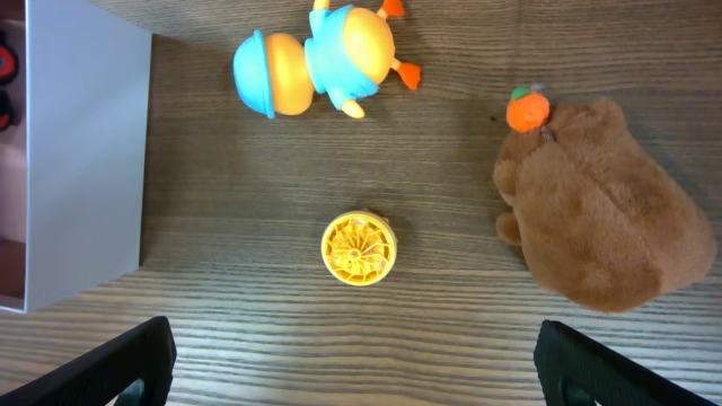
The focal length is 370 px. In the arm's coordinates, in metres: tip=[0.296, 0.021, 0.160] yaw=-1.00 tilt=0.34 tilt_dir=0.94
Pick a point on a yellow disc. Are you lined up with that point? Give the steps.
Yellow disc: pixel (359, 238)
Where the gripper would land: (387, 230)
Gap right in the image ≈ -0.019 m
Gap up in the image ≈ -0.007 m
Image right, in the arm's axes = (cos(yaw), sin(yaw)) = (cos(-1.00), sin(-1.00)) = (0.540, -0.841)
Image up, in the arm's axes = (-sin(yaw), cos(yaw)) = (0.841, 0.540)
Move = gap right × image right + gap up × image up = -0.019 × (0.540, -0.841) + (-0.007) × (0.841, 0.540) = (-0.016, 0.012) m
New position = tip + move = (0.296, 0.021) + (-0.016, 0.012) = (0.280, 0.033) m
Length of the move = √((-0.016)² + 0.012²) = 0.02000 m
Lined up (within 0.02 m)? 0.02000 ≥ 0.02, so no
